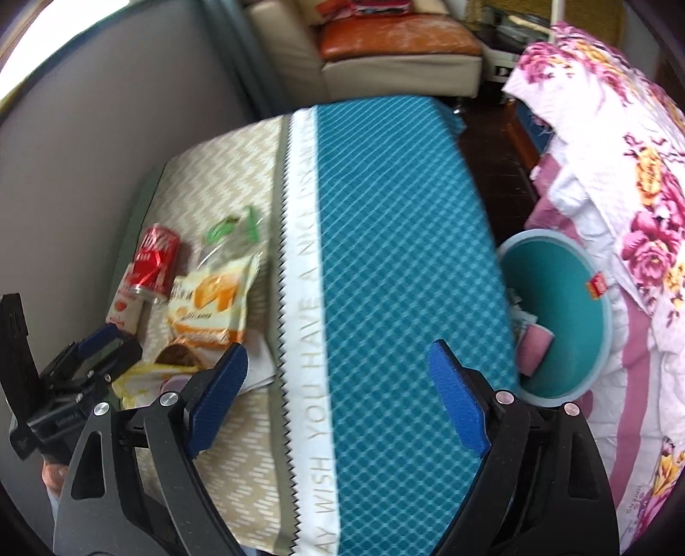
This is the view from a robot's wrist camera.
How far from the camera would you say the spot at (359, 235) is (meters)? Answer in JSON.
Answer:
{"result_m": 0.273}
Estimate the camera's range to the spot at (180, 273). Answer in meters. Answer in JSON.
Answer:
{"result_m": 0.310}
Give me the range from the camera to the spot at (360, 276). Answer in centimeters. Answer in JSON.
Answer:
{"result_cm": 25.6}
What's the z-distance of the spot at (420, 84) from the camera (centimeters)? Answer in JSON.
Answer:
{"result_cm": 80.1}
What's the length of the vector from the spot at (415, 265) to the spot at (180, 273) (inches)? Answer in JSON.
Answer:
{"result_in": 11.6}
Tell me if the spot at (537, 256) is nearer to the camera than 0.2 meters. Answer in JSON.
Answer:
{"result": false}
